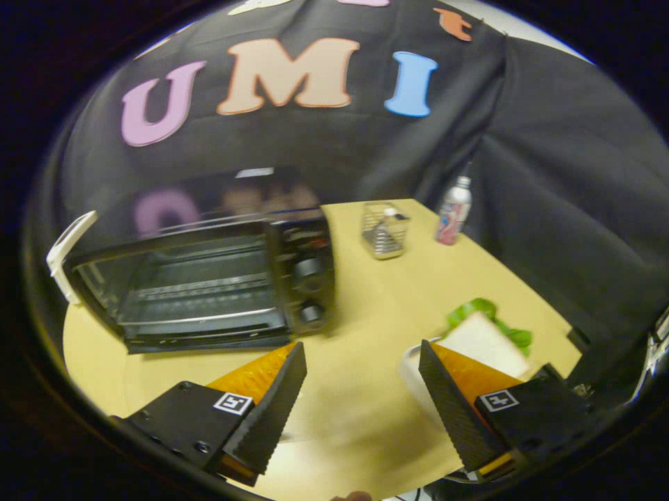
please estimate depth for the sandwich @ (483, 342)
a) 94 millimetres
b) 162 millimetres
b) 162 millimetres
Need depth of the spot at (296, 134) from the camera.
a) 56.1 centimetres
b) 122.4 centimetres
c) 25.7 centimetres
a) 56.1 centimetres
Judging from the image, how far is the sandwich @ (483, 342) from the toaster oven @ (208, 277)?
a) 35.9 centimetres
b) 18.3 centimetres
a) 35.9 centimetres
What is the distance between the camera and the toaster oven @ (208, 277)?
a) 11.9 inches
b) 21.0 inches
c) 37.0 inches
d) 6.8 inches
a) 11.9 inches
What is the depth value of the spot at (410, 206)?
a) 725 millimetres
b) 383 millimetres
a) 725 millimetres
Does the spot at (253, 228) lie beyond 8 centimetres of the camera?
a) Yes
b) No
a) Yes
